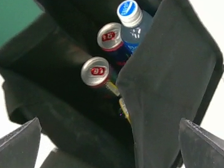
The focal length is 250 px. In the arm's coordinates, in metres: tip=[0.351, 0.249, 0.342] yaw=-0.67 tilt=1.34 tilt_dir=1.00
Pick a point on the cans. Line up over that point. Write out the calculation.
Cans: pixel (95, 71)
Going straight down, the gripper lands at: (146, 151)
Offset right in the image ≈ -0.106 m
Offset up in the image ≈ 0.161 m
Image right, in the arm's axes = (cos(yaw), sin(yaw)) = (cos(-0.67), sin(-0.67)) = (0.784, -0.621)
Image up, in the arm's axes = (-sin(yaw), cos(yaw)) = (0.621, 0.784)
Move = offset right × image right + offset up × image up = -0.106 × (0.784, -0.621) + 0.161 × (0.621, 0.784) = (0.017, 0.192) m
Target = tip + move = (0.351, 0.249) + (0.017, 0.192) = (0.368, 0.441) m
Length of the move = √(0.017² + 0.192²) = 0.193 m
Lined up already (within 0.02 m)? 0.193 ≥ 0.02, so no
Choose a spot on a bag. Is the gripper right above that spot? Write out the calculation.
Bag: pixel (176, 66)
Going straight down, the gripper lands at: (146, 151)
Offset right in the image ≈ 0.030 m
Offset up in the image ≈ 0.102 m
Image right, in the arm's axes = (cos(yaw), sin(yaw)) = (cos(-0.67), sin(-0.67)) = (0.784, -0.621)
Image up, in the arm's axes = (-sin(yaw), cos(yaw)) = (0.621, 0.784)
Move = offset right × image right + offset up × image up = 0.030 × (0.784, -0.621) + 0.102 × (0.621, 0.784) = (0.087, 0.061) m
Target = tip + move = (0.351, 0.249) + (0.087, 0.061) = (0.438, 0.310) m
Length of the move = √(0.087² + 0.061²) = 0.106 m
Lined up (within 0.02 m)? 0.106 ≥ 0.02, so no
